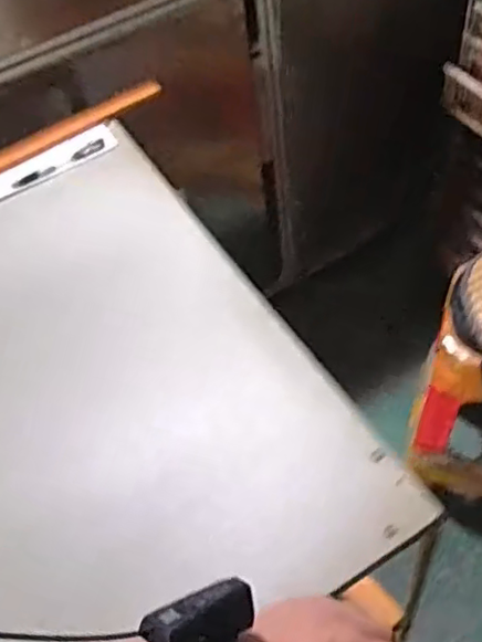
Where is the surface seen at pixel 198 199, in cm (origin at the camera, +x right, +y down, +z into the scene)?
(-7.9, -23.1, 140.5)

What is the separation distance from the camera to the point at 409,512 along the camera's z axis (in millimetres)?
676

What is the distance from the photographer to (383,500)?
2.234ft

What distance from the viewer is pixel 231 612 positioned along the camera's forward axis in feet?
1.42

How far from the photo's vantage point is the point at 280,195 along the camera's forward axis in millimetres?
1556

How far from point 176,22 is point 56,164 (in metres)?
0.33

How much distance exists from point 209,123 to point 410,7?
470mm

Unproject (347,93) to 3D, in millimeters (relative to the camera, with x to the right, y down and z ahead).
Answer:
(224, -468, 1505)

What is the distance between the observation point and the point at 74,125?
109.4 centimetres

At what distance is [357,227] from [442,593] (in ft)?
2.81

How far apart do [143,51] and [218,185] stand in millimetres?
301

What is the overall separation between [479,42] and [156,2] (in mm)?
606

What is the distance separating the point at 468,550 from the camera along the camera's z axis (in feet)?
4.68

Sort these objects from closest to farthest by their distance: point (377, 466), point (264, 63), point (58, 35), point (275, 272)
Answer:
point (377, 466) → point (58, 35) → point (264, 63) → point (275, 272)

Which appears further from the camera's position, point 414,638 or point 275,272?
point 275,272

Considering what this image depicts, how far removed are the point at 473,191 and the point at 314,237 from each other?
1.238 ft

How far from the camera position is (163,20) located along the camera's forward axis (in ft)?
3.89

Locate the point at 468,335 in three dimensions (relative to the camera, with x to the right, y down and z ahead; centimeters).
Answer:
(38.3, 2.4, 116.3)

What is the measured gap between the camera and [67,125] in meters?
1.09

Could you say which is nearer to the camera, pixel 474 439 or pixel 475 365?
pixel 475 365

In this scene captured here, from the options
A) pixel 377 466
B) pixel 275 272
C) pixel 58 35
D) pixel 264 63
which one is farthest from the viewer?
pixel 275 272

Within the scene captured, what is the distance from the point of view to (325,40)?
1.40 meters

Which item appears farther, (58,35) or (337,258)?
(337,258)
